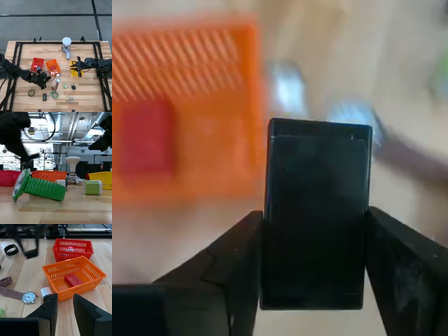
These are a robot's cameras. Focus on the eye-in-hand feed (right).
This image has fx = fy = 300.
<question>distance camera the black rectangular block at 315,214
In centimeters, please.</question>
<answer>I'd say 9.6cm.</answer>
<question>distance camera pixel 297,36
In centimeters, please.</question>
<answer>I'd say 25.7cm.</answer>
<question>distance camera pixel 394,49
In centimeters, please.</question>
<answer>I'd say 24.8cm.</answer>
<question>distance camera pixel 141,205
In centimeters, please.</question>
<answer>I'd say 20.4cm.</answer>
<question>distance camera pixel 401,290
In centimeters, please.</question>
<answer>I'd say 7.6cm.</answer>
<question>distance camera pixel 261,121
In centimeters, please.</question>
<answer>I'd say 16.1cm.</answer>
